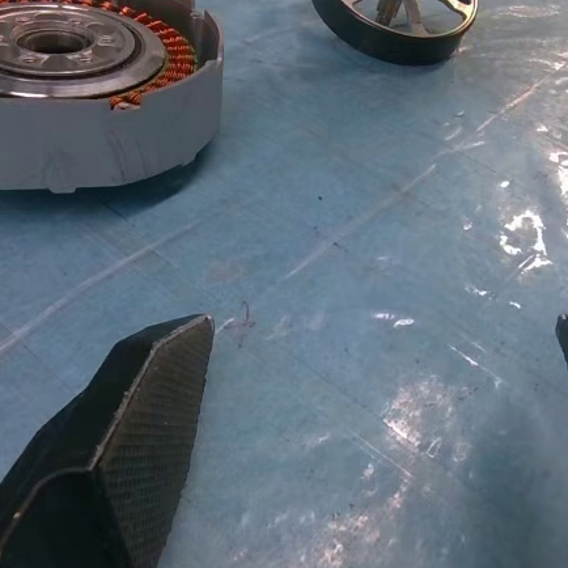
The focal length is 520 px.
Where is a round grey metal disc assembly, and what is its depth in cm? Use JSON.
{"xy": [390, 35], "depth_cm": 22.1}
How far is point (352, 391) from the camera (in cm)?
11.4
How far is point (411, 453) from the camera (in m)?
0.11
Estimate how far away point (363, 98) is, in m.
0.20
